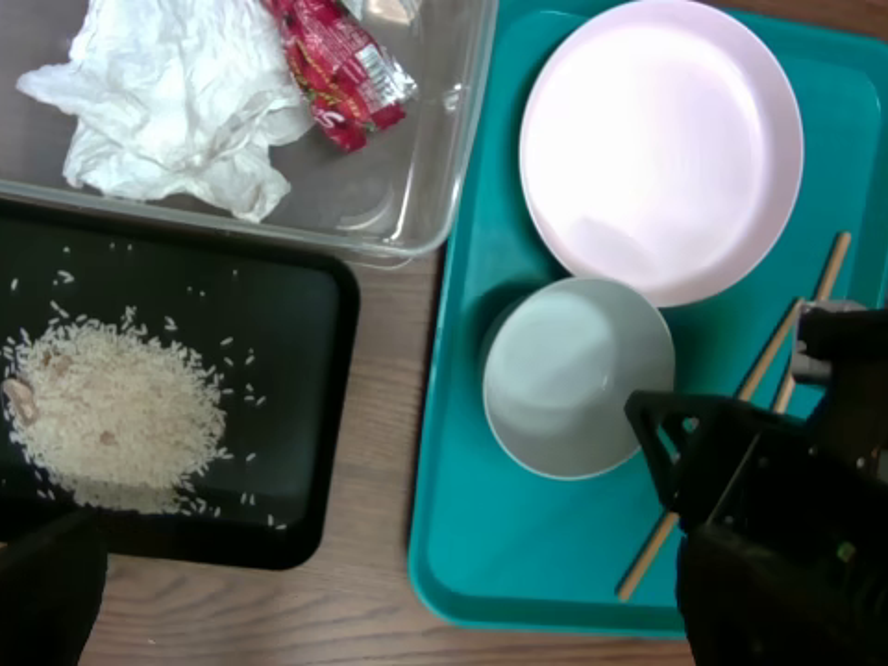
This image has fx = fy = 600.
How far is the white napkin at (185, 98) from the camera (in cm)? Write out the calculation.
True size ≈ 15.4 cm
Edge pixels: (36, 71), (311, 121)
Size in pixels = √((311 - 36)² + (121 - 71)²) = 280 px
Depth = focal length × true size / size in pixels = 600 × 15.4 / 280 = 33.0 cm
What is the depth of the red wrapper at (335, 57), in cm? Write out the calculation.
True size ≈ 5.0 cm
Edge pixels: (300, 84), (367, 34)
Size in pixels = √((367 - 300)² + (84 - 34)²) = 84 px
Depth = focal length × true size / size in pixels = 600 × 5.0 / 84 = 35.7 cm
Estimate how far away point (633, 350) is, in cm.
38.0
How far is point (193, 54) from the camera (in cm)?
32.8
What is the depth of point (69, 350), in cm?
36.1
